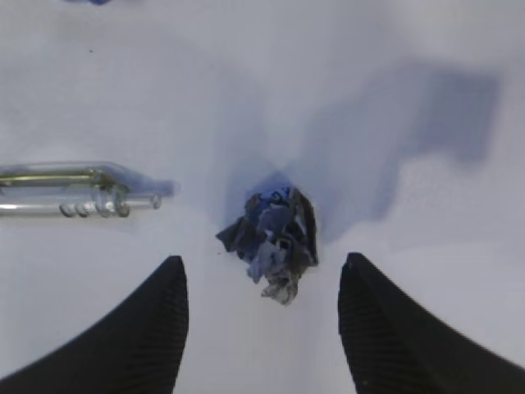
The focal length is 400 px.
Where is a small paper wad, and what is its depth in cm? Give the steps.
Location: (272, 241)
Edges: (247, 275), (309, 201)
Size in pixels = √((309 − 247)² + (275 − 201)²) = 97 px
Physical size ≈ 3.1 cm
Depth = focal length × physical size / size in pixels = 400 × 3.1 / 97 = 12.8 cm
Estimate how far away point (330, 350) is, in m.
0.158
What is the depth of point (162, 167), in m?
0.134
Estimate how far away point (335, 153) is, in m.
0.129
